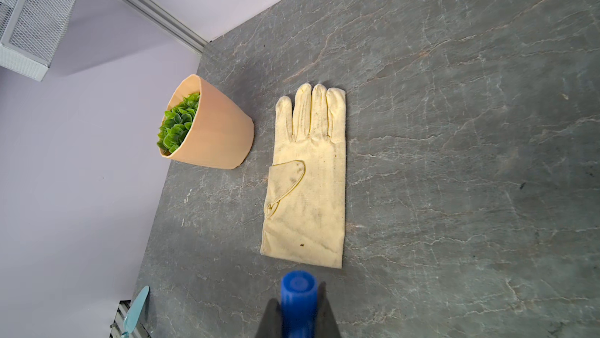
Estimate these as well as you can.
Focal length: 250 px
What is the position of the cream glove in m, measured from the camera along the axes x right, y down, z forward? [0.013, 0.041, 0.340]
